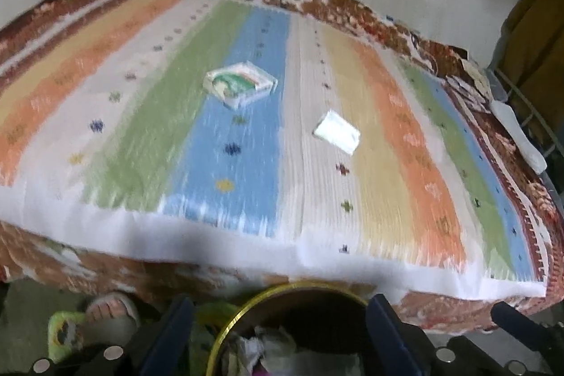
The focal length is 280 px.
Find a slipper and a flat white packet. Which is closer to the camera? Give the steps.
Slipper: pixel (114, 314), depth ≈ 42.4 cm
Flat white packet: pixel (337, 131), depth ≈ 38.3 cm
Comparison: 38.3 < 42.4
Closer to the camera: flat white packet
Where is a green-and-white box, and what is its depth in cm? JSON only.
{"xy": [240, 83], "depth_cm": 36.3}
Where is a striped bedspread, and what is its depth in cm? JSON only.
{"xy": [231, 184], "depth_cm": 29.6}
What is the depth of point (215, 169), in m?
0.302
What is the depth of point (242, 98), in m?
0.360
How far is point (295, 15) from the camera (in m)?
0.719
